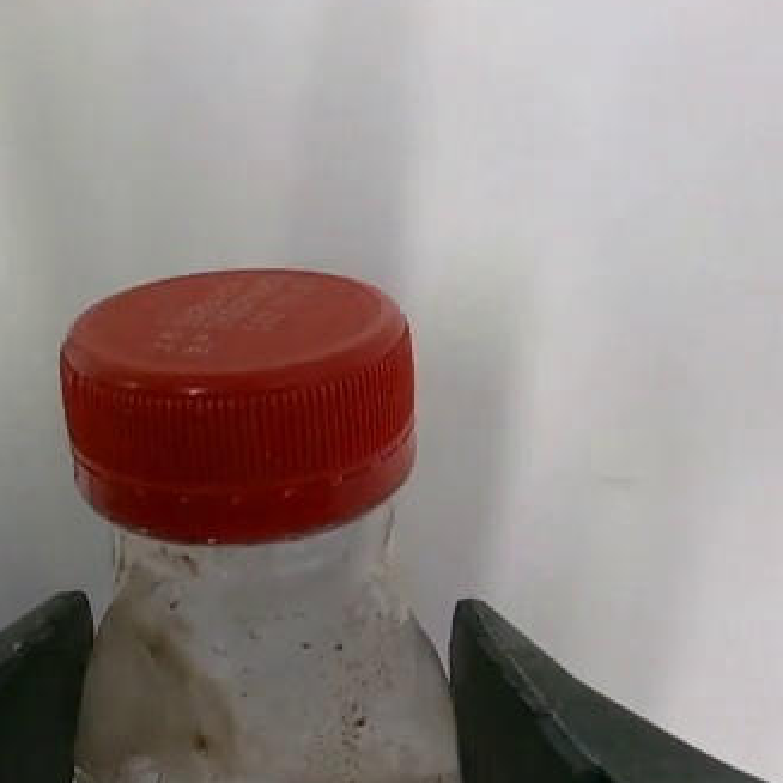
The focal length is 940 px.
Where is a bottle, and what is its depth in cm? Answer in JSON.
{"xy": [271, 779], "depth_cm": 11.9}
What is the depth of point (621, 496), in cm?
18.0
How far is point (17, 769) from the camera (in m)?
0.108
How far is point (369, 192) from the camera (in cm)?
15.5
